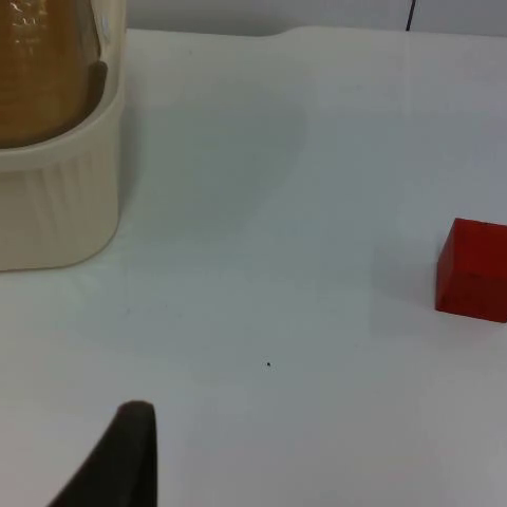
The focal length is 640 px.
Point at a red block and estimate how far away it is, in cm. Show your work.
Location: (480, 269)
Edge pixels: (474, 317), (488, 223)
Size in the image = √((488 - 474)² + (317 - 223)²) = 95 px
Physical size ≈ 6.7 cm
Depth = focal length · physical size / size in the image = 640 · 6.7 / 95 = 45.1 cm
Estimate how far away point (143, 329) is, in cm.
46.7
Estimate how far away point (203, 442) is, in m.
0.41
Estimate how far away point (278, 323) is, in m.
0.47
